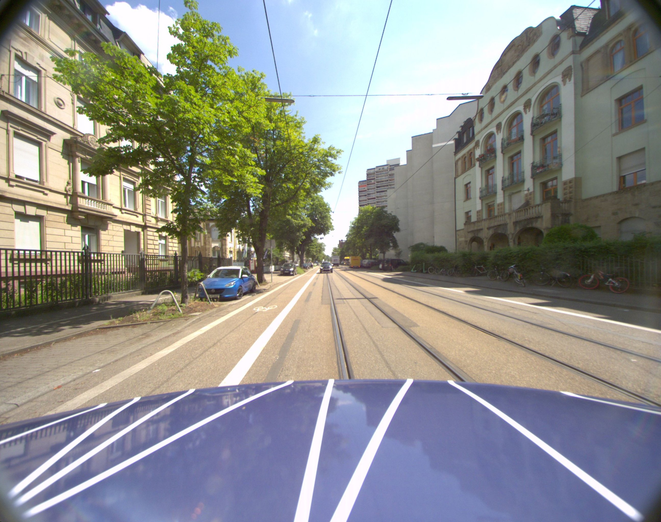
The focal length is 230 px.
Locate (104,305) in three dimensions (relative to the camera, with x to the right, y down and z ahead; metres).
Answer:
(-8.85, 1.63, 9.05)

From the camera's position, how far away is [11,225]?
10850mm

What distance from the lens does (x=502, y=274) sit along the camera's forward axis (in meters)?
14.8

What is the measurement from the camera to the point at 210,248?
33225mm

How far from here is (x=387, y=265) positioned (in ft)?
115

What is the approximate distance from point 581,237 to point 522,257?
253cm

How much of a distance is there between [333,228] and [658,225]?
34.4 metres

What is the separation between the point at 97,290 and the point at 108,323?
13.2 feet

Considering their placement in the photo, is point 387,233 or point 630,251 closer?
point 630,251

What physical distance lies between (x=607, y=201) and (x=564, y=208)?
6.13 feet

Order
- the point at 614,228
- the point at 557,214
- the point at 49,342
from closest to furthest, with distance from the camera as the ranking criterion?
the point at 49,342, the point at 614,228, the point at 557,214

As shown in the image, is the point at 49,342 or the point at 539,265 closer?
the point at 49,342

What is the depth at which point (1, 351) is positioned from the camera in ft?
15.0

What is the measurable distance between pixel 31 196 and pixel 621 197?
105ft

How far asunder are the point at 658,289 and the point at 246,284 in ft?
55.4

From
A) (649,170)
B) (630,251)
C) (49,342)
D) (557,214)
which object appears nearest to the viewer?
(49,342)

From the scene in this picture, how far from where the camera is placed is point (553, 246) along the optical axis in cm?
1171

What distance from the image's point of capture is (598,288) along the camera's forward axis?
9609mm

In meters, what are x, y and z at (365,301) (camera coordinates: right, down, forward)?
(1.36, 1.53, 9.27)

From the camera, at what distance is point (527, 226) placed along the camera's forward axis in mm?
17344

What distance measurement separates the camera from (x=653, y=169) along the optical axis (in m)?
12.2

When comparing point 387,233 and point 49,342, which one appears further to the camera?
point 387,233

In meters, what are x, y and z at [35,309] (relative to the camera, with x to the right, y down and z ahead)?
(-9.00, 1.40, 7.04)
